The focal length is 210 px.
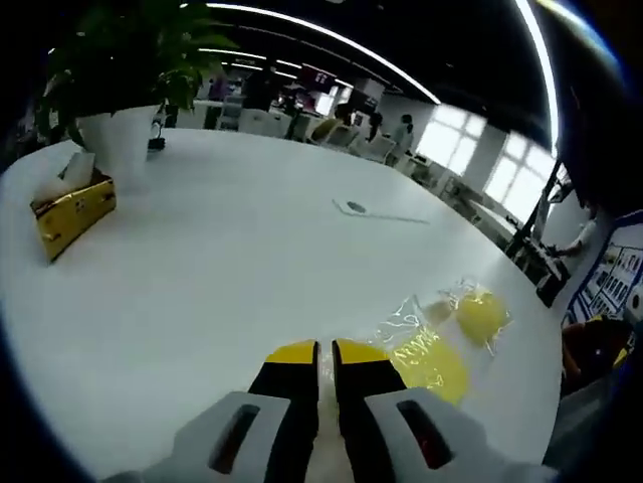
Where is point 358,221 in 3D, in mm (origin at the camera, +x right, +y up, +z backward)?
(57, 34, -371)

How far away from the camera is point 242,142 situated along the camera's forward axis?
1.971ft

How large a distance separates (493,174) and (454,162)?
109.1cm

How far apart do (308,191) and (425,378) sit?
1.210 ft

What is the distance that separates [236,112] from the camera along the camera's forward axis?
2.198 metres

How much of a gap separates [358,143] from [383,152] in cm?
42.0

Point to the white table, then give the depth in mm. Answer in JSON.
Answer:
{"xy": [231, 252], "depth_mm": 209}

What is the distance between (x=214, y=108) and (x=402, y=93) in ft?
18.937

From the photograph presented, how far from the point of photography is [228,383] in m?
0.107

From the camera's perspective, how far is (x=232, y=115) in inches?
86.89

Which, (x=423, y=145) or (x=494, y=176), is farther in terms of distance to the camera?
(x=423, y=145)

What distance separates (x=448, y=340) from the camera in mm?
199

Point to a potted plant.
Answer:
(126, 91)

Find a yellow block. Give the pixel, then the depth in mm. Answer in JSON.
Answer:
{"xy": [434, 364], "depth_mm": 122}

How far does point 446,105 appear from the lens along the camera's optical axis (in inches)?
164.52

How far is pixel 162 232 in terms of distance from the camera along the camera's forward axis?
0.618ft

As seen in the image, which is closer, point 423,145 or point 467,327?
point 467,327

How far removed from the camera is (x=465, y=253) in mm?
451

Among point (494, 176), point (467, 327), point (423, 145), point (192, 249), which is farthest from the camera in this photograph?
point (423, 145)

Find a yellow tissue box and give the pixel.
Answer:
(72, 214)

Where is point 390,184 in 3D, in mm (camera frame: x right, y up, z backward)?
(237, 207, -735)
